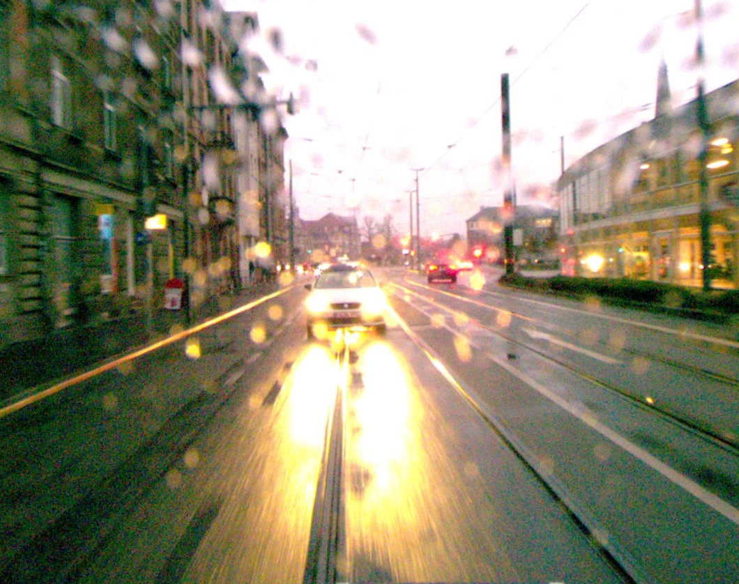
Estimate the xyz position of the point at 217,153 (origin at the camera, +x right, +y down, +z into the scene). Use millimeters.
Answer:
(-7765, -6957, 31190)

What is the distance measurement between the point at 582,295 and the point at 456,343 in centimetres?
1210

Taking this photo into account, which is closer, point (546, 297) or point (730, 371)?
point (730, 371)

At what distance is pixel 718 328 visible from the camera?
46.2 ft

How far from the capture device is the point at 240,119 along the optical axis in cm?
1333

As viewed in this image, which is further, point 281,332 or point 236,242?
point 236,242

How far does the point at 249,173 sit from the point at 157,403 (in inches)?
1365

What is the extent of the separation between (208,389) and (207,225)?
2162cm

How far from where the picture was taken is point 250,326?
17.2m

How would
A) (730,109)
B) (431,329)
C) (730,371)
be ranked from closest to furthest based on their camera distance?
1. (730,371)
2. (431,329)
3. (730,109)

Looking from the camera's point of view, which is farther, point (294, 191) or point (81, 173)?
point (294, 191)

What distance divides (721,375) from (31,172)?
13.4 m

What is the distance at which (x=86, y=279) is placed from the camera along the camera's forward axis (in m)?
16.2

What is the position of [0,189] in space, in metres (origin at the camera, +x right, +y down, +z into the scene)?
(-7.64, -2.11, 12.63)

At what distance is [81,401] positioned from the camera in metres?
8.19

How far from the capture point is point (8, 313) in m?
12.5

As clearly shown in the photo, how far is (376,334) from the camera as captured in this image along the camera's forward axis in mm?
14590

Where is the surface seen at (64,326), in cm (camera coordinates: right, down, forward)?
(-763, 84, 1546)

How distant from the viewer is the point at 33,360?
11.1 meters

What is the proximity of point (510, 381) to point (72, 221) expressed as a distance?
40.8 ft

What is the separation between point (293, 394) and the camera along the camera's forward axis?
8099mm

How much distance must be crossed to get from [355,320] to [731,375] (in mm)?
7511

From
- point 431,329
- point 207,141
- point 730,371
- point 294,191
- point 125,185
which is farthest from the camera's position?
point 294,191
